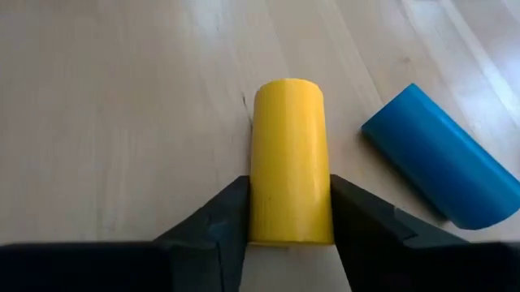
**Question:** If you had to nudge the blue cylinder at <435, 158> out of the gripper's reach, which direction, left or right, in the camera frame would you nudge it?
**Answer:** right

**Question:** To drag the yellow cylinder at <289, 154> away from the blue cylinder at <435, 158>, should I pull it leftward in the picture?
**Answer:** yes

